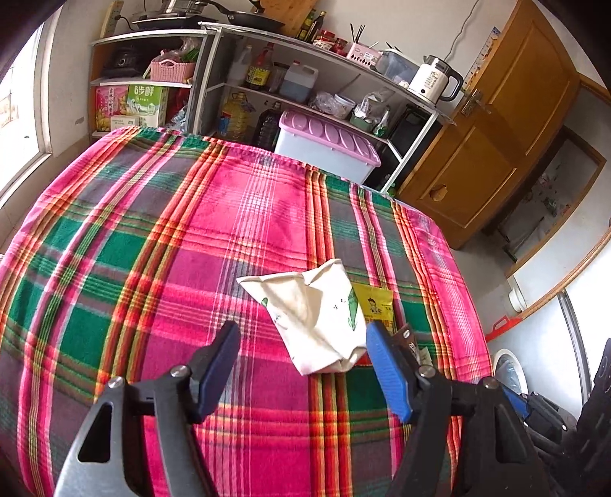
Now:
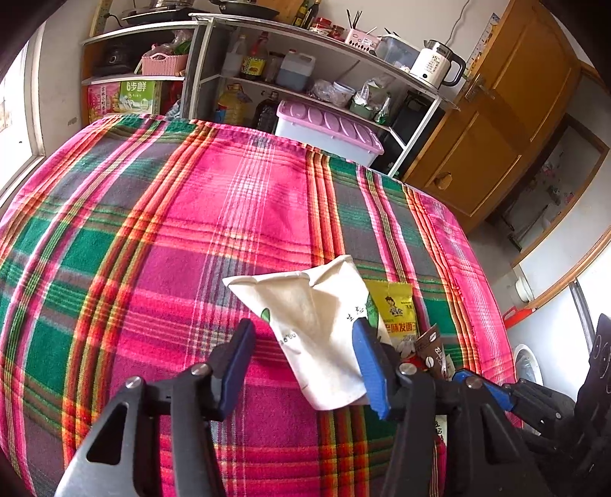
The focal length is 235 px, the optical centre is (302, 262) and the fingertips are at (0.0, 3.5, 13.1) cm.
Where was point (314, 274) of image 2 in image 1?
[308, 275]
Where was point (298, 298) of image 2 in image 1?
[293, 292]
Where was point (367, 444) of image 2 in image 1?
[349, 414]
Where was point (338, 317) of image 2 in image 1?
[322, 306]
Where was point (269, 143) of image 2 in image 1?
[273, 162]
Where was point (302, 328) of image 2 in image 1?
[295, 315]
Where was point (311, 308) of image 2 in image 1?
[304, 301]
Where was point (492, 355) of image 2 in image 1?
[466, 353]
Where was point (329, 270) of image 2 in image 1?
[321, 271]
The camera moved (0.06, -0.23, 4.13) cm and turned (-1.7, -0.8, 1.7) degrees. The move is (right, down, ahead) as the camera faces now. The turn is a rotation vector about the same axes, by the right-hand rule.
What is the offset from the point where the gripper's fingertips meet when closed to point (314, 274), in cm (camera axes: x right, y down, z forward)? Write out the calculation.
In image 1: (308, 275)
Lens distortion: small
Corrected for the turn = (308, 275) rotated by (1.7, 0.8, -1.7) degrees = (312, 268)
Disparity in y = 268 - 274 = -6 px, too small to triangulate
Depth ~ 13.8 cm
Right of the camera = (x - centre x) * depth / focal length = (314 - 302) * 13.8 / 235 = 0.7 cm
Down from the camera = (y - centre y) * depth / focal length = (274 - 262) * 13.8 / 235 = 0.7 cm
Offset = (right, down, depth) - fingertips = (0.7, 0.7, 13.8) - (0.0, 3.5, 13.1) = (0.7, -2.8, 0.7) cm
Between the fingers? no
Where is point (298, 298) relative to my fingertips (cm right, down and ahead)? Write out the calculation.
In image 1: (293, 292)
Lens distortion: small
Corrected for the turn = (293, 292) rotated by (1.7, 0.8, -1.7) degrees = (297, 285)
Disparity in y = 285 - 298 = -13 px
Pixels from centre = 285 - 262 = 23 px
Depth = (focal length * move down - pixels from centre * move ahead) / disparity = (235 * (-0.23) - 23 * 4.13) / (-13) = (-54.05 - 94.99) / (-13) = -149.04 / (-13) = 11.5 cm
Right of the camera = (x - centre x) * depth / focal length = (298 - 302) * 11.5 / 235 = -0.2 cm
Down from the camera = (y - centre y) * depth / focal length = (298 - 262) * 11.5 / 235 = 1.8 cm
Offset = (right, down, depth) - fingertips = (-0.2, 1.8, 11.5) - (0.0, 3.5, 13.1) = (-0.2, -1.7, -1.6) cm
Between the fingers? no
